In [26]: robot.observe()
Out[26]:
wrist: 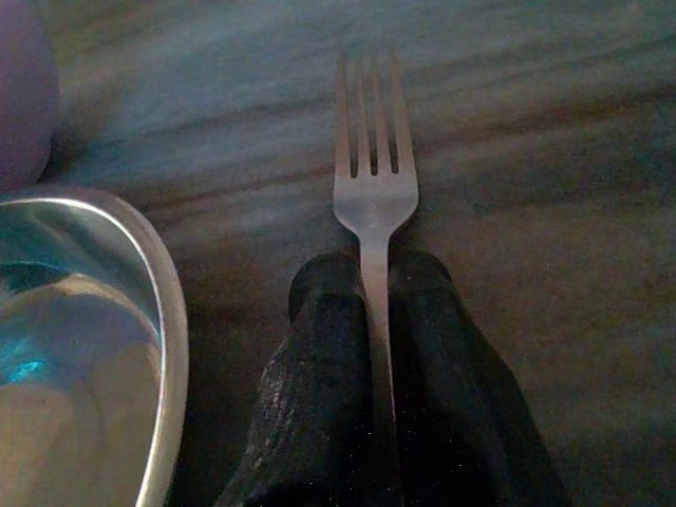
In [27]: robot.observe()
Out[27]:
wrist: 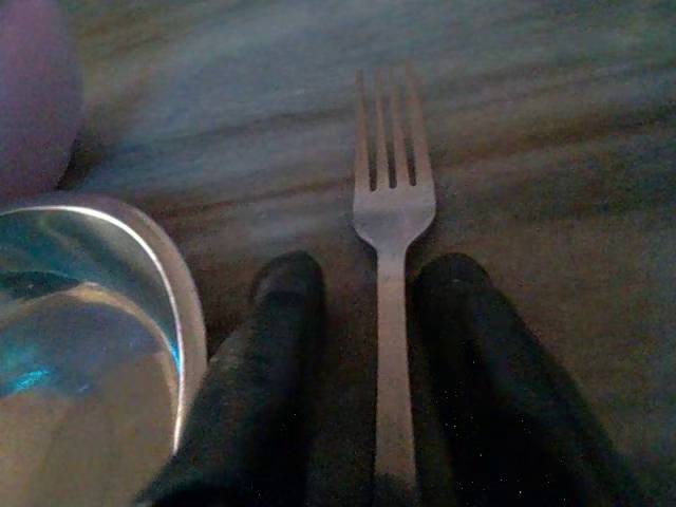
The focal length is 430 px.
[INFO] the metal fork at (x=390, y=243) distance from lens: 114 mm
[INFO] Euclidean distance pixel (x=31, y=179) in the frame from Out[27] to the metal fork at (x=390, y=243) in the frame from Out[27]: 117 mm
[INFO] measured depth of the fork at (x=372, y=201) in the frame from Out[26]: 119 mm
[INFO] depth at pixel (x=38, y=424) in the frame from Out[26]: 109 mm
